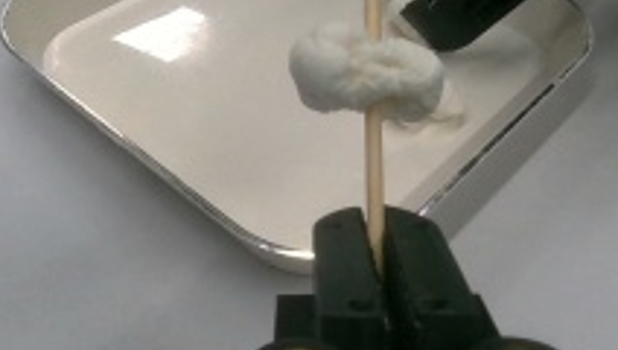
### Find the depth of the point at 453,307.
Around 7.4 cm.

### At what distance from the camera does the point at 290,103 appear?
Somewhere near 20.4 cm.

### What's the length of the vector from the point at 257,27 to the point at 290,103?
I get 4.1 cm.

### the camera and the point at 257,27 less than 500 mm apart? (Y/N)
Y

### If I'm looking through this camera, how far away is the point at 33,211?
The depth is 17.2 cm.

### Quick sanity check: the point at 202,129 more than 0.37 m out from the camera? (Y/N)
N

